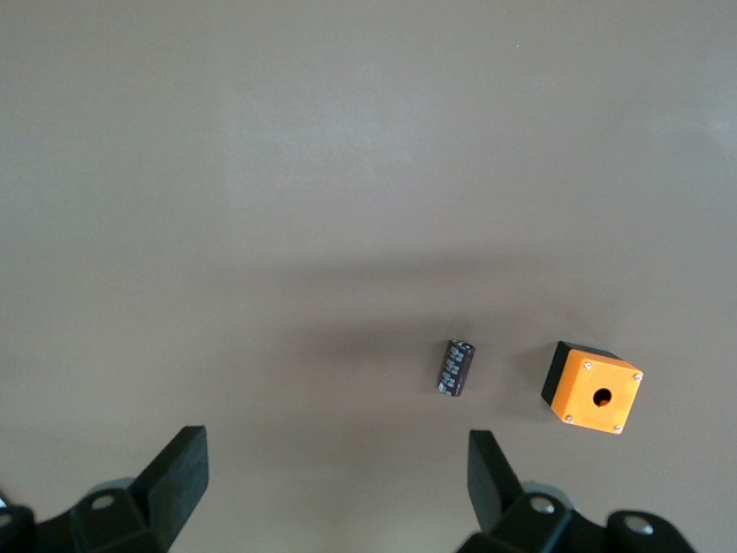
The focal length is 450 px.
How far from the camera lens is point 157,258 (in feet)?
1.701

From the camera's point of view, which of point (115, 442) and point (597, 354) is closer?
point (597, 354)

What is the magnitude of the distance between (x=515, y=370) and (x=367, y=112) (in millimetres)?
354

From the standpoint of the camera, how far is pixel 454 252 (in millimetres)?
523

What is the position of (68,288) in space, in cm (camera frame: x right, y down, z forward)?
(-35.9, 1.2, 52.3)

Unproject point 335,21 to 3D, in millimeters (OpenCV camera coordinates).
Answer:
(-38, -276, 475)

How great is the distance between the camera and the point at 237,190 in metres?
0.506

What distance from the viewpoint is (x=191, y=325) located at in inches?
21.01

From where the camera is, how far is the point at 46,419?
553 mm

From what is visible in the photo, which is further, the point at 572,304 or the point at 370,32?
the point at 572,304

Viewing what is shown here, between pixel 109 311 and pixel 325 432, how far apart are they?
0.984 feet

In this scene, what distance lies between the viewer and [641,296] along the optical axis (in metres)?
0.537

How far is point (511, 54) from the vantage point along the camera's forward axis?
0.483 meters

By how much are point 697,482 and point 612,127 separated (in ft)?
1.562

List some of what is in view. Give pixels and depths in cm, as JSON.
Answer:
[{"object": "button", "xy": [457, 366], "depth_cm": 52.3}]

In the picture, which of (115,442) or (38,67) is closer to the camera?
(38,67)

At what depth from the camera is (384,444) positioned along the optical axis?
567 millimetres

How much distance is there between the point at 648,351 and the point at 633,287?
0.285 ft
